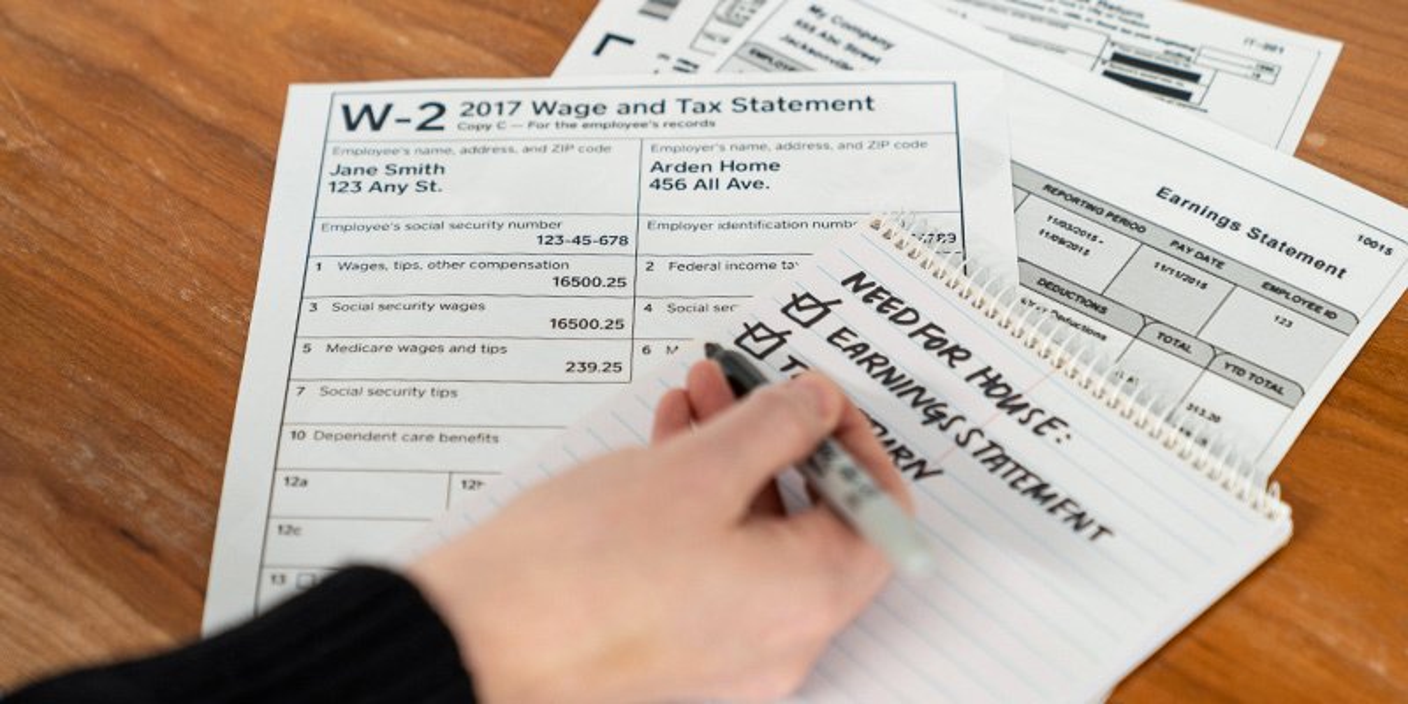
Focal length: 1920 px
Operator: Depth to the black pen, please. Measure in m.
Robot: 0.514 m
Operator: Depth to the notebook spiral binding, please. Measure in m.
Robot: 0.584 m
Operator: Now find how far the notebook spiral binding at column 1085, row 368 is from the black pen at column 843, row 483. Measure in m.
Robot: 0.110 m
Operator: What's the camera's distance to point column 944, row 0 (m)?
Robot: 0.735 m
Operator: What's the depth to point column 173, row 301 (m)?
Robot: 0.639 m
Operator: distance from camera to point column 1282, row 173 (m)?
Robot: 0.663 m
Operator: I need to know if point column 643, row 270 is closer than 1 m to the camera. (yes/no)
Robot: yes
